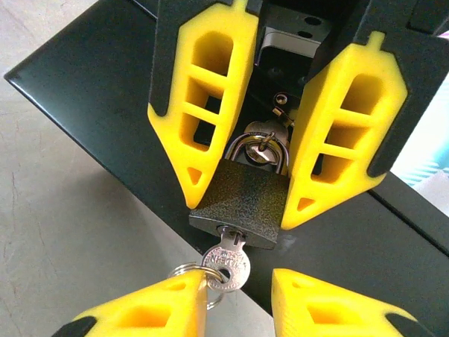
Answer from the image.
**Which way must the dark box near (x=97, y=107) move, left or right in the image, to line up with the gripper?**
right

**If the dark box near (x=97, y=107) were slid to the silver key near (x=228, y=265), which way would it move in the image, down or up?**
down

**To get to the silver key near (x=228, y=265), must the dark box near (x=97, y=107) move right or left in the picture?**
right

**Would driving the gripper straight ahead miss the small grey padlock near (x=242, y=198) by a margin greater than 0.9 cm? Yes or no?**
yes

